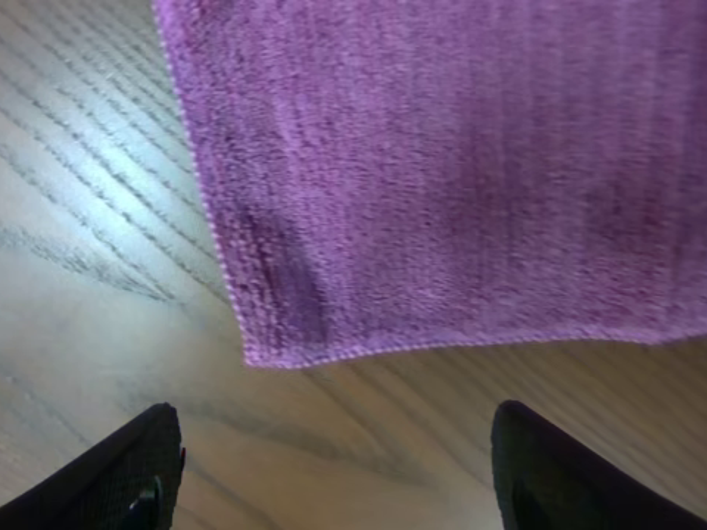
The horizontal and vertical correction to target the purple cloth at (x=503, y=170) is 4.6 cm to the right and 4.1 cm up.
The approach depth from the fingertips to the purple cloth is about 5.4 cm.
